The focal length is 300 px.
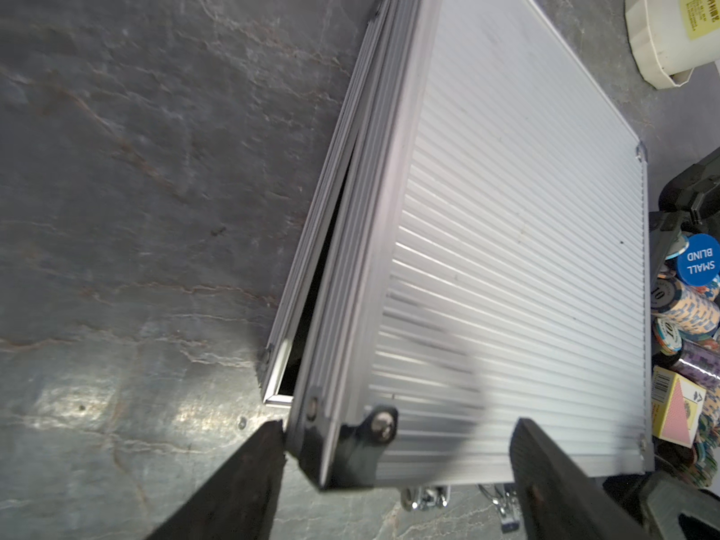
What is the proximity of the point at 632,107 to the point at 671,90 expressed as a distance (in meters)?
0.12

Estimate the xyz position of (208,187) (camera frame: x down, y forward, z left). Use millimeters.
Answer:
(-35, 148, 68)

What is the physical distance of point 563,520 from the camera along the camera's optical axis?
6.7cm

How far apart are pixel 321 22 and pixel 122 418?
0.655 ft

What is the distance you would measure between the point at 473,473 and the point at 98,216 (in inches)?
6.81

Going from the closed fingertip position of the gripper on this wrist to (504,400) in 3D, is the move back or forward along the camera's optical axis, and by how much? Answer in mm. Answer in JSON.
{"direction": "forward", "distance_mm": 20}

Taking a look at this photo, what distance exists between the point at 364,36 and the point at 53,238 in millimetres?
166

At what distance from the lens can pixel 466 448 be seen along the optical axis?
10.8cm

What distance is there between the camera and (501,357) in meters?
0.12

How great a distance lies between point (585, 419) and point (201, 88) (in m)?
0.23

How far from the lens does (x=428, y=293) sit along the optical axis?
103 millimetres

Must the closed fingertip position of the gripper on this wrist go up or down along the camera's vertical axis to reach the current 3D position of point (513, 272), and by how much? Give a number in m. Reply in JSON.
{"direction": "up", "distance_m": 0.048}

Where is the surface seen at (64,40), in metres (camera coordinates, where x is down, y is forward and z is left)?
(-0.081, 0.126, 0.110)

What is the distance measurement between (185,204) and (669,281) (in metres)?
0.40

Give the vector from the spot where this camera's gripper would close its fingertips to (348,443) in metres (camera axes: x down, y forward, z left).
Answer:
(-0.004, -0.010, 0.013)

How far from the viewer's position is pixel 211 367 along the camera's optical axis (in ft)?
0.50

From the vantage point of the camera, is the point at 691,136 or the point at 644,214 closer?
the point at 644,214

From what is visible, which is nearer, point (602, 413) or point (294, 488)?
point (602, 413)

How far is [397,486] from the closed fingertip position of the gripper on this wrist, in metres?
0.01

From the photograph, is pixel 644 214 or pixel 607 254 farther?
pixel 644 214

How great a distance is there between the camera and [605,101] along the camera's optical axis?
0.590ft

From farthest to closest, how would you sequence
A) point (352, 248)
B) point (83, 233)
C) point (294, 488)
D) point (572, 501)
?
point (294, 488) > point (83, 233) > point (352, 248) > point (572, 501)

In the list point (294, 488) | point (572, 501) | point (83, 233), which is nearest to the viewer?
point (572, 501)

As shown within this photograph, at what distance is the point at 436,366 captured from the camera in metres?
0.10

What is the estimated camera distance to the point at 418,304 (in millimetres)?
101

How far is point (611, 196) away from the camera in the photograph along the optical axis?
0.563 feet

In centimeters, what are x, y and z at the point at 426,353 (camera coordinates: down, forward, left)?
(2.7, 10.2, -2.4)
